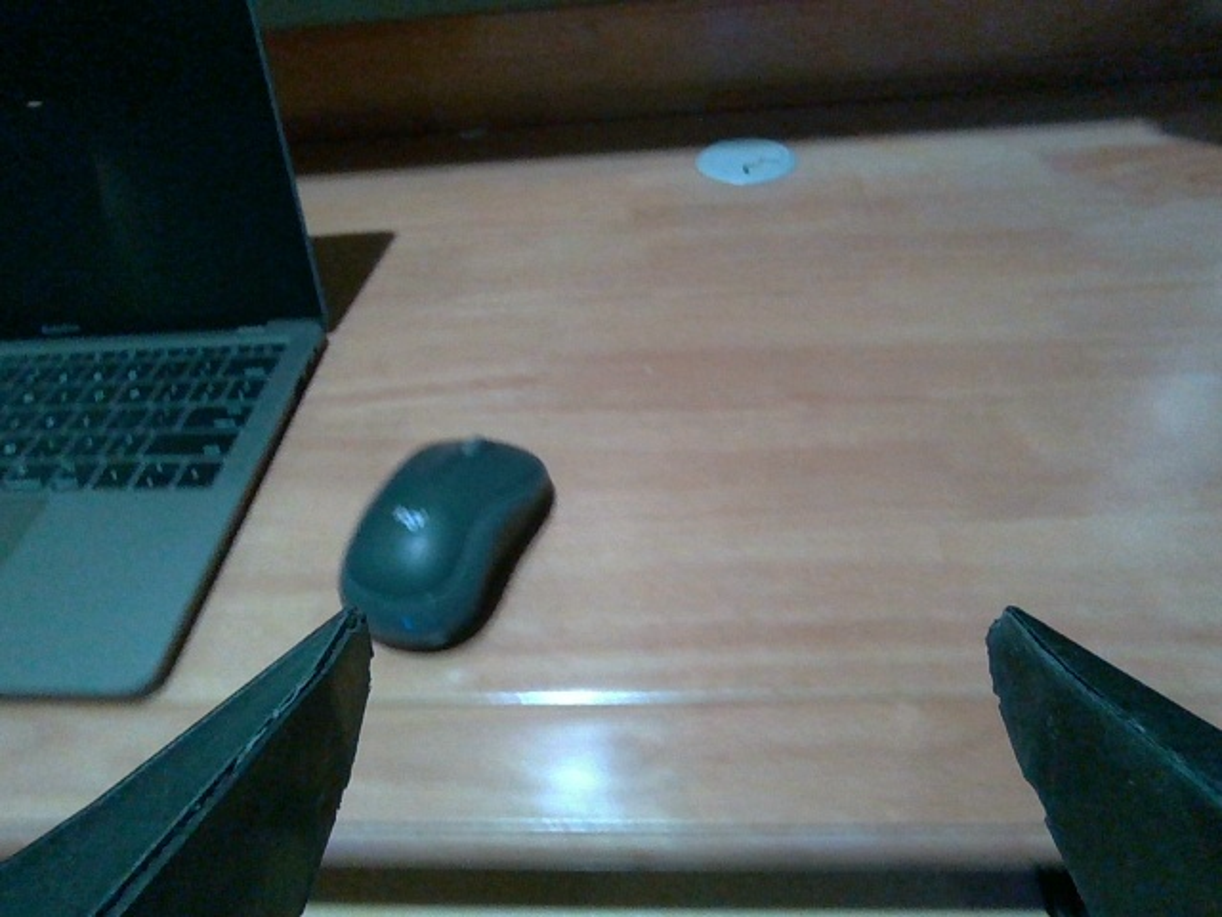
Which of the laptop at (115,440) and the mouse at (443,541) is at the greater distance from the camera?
The laptop.

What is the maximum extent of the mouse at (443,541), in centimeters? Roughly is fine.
About 9 cm.

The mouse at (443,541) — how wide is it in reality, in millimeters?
About 59 mm.

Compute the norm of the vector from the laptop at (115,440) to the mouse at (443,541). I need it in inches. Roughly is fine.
About 8 in.

